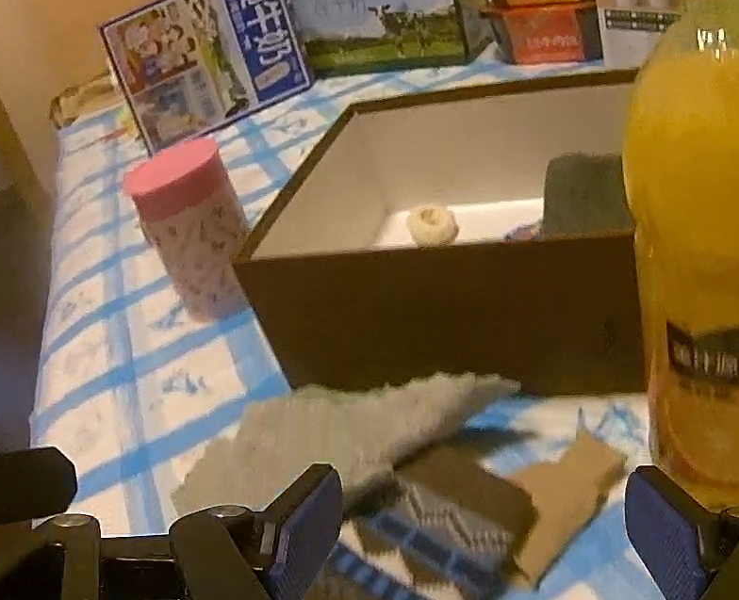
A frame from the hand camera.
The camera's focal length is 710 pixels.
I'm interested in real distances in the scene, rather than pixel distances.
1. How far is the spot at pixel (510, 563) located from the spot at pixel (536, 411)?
11.0 centimeters
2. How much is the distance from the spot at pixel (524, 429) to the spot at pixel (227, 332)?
28.4 centimeters
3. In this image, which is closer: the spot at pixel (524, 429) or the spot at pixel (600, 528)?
the spot at pixel (600, 528)
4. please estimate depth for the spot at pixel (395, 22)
99.3 centimeters
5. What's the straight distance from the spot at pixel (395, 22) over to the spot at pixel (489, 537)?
85.1 centimeters
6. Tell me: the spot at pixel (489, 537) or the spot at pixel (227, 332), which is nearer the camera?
the spot at pixel (489, 537)
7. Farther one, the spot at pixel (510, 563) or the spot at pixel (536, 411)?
the spot at pixel (536, 411)
